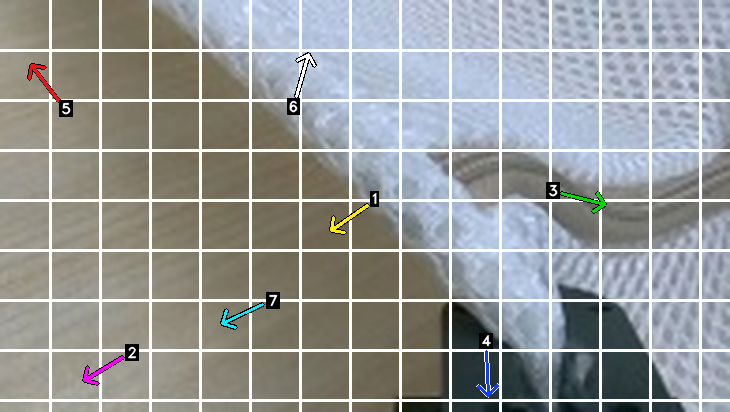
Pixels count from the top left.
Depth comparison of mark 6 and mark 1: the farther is mark 1.
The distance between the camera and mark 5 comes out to 160 millimetres.
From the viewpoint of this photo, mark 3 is 140 millimetres away.
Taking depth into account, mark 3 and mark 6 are 59 millimetres apart.
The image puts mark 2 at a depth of 129 millimetres.
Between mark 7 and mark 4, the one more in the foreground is mark 4.
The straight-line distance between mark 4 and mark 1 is 81 millimetres.
